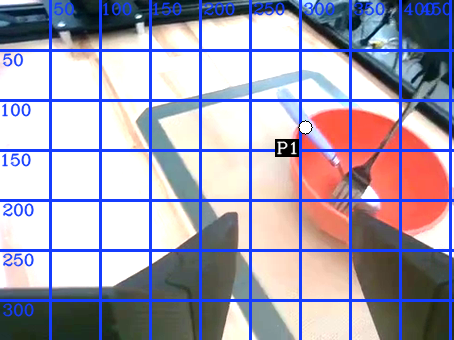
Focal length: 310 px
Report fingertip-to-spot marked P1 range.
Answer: 20.3 cm
